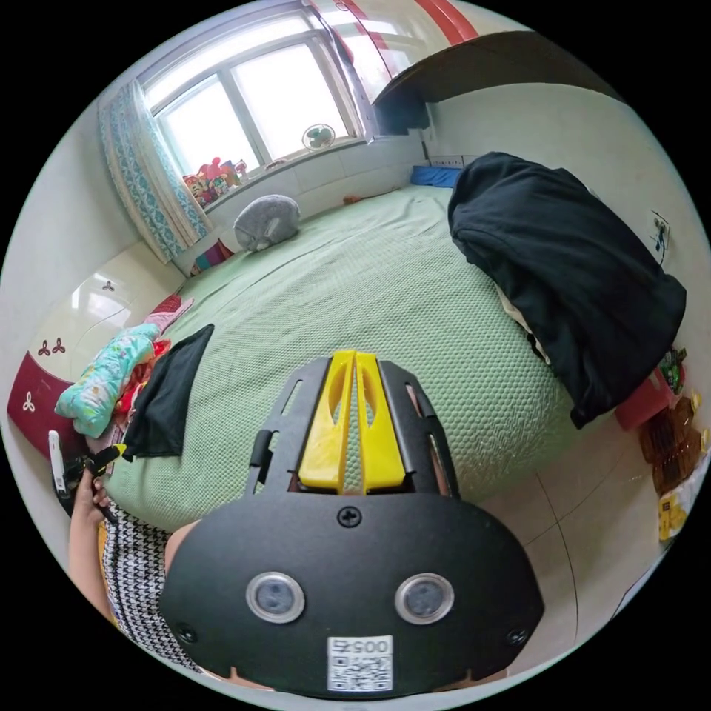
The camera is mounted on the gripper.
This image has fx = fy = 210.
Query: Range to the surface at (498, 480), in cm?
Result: 16.6 centimeters
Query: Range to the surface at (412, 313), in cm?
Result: 29.5 centimeters
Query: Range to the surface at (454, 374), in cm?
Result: 21.7 centimeters
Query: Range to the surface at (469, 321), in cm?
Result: 24.9 centimeters
